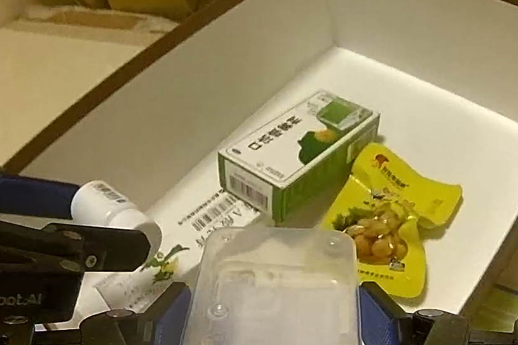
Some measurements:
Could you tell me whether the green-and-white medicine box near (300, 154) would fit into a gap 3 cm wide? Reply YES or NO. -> NO
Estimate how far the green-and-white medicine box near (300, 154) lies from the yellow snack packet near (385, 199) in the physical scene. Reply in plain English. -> They're about 6.1 cm apart.
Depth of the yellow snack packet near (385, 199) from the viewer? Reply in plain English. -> It's roughly 29.2 cm from the lens.
